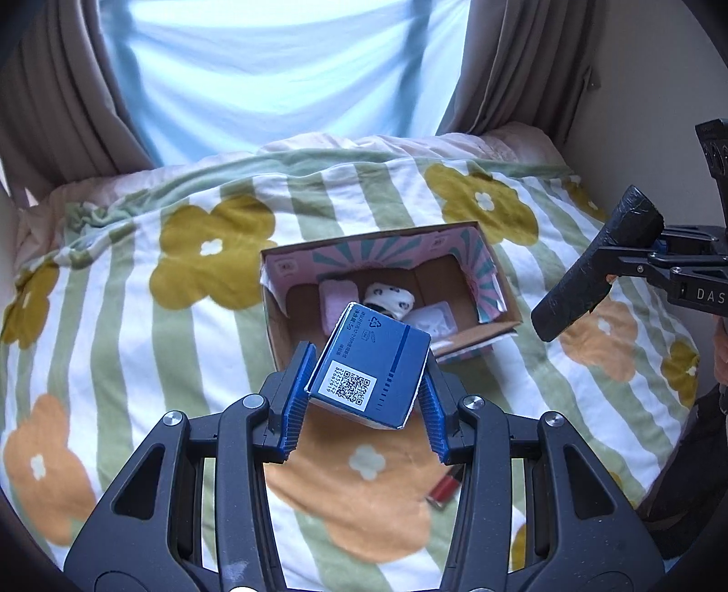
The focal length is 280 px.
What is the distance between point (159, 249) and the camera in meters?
0.439

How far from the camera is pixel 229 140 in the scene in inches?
30.06

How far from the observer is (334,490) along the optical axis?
278 millimetres

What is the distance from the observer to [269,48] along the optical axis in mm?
574

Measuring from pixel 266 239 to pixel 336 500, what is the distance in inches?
16.72

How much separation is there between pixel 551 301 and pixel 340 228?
1.281ft

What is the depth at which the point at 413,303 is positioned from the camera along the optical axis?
1.433 feet

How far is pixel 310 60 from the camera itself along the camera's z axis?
2.145ft

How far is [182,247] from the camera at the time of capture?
443 mm

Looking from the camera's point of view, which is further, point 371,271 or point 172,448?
point 371,271

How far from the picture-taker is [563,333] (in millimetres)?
447

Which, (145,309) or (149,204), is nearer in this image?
(145,309)

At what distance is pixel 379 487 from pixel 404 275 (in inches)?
12.68

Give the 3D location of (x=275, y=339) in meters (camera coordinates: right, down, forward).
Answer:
(-0.101, 0.068, 0.305)

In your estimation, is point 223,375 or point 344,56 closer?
point 223,375

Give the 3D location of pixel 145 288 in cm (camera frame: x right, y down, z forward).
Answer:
(-37.7, 1.5, 37.7)

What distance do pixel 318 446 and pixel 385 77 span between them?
1023mm

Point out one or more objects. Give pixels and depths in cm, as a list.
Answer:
- flowered bed [136, 283]: 38.3 cm
- open cardboard box [277, 328]: 33.0 cm
- blue carton [371, 364]: 9.3 cm
